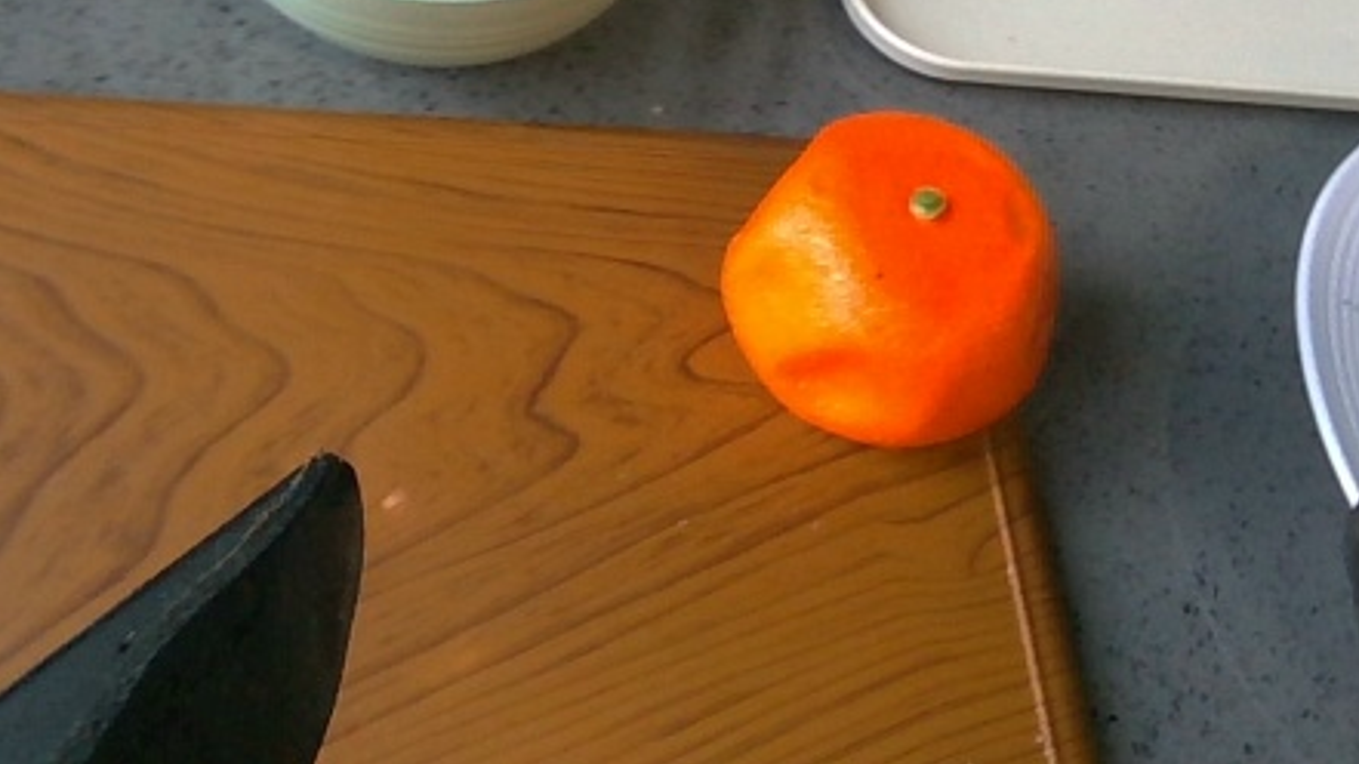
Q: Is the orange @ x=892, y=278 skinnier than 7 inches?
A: yes
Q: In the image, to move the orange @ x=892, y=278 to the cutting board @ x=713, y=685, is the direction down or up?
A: down
